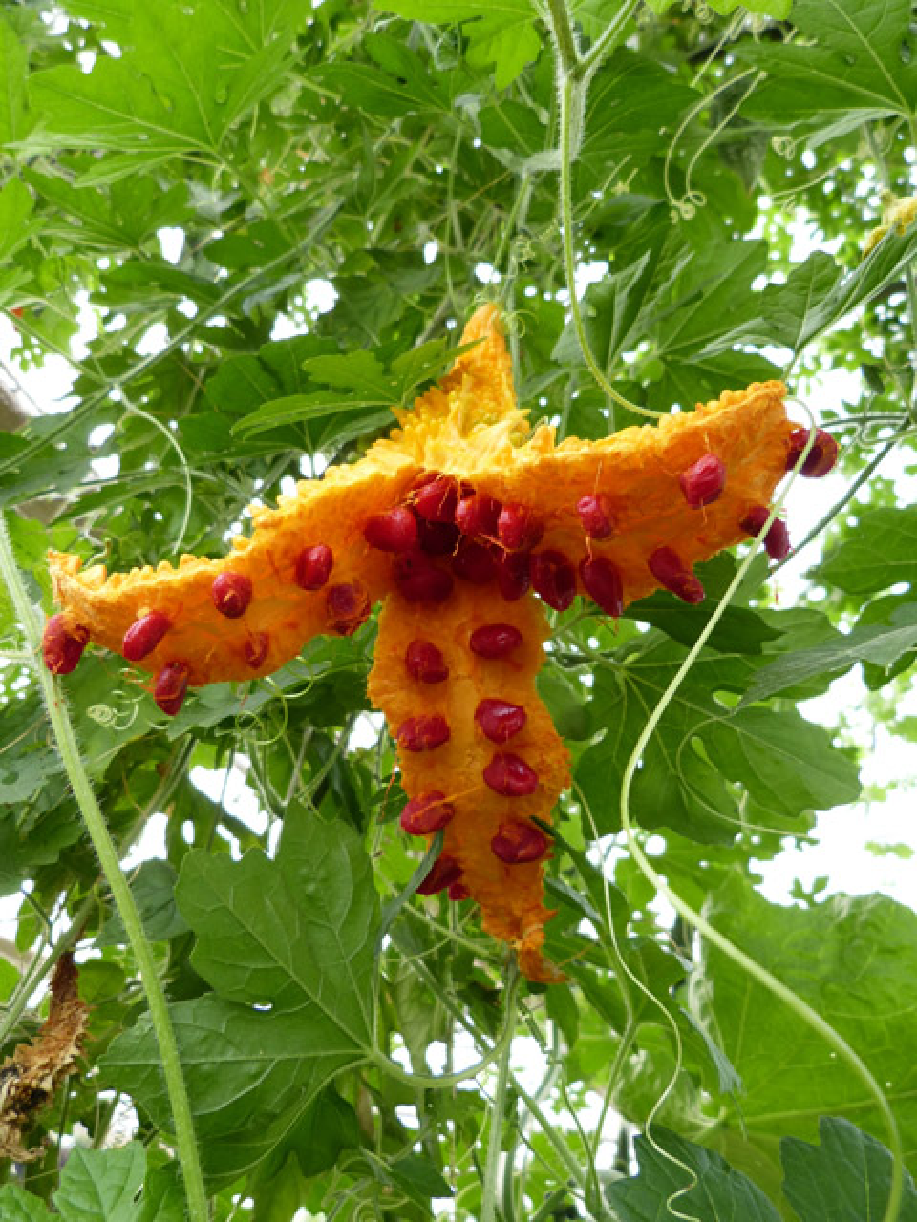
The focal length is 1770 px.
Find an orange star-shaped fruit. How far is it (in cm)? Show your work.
Location: (457, 592)
Edge pixels: (50, 667), (830, 455)
Apparent span = √((830 - 50)² + (667 - 455)²) = 808 px
Physical span ≈ 17.5 cm
Depth = focal length · physical span / apparent span = 1770 · 17.5 / 808 = 38.3 cm
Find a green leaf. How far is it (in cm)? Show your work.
Location: (264, 990)
Edge pixels: (207, 1169), (325, 825)
Apparent span = √((325 - 207)² + (1169 - 825)²) = 364 px
Physical span ≈ 8.3 cm
Depth = focal length · physical span / apparent span = 1770 · 8.3 / 364 = 40.4 cm
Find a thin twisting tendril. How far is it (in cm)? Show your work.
Location: (631, 1028)
Edge pixels: (577, 787), (692, 1219)
Apparent span = √((692 - 577)² + (1219 - 787)²) = 447 px
Physical span ≈ 10.4 cm
Depth = focal length · physical span / apparent span = 1770 · 10.4 / 447 = 41.2 cm
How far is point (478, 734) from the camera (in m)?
0.391
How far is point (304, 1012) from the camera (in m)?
0.411
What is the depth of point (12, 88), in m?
0.532
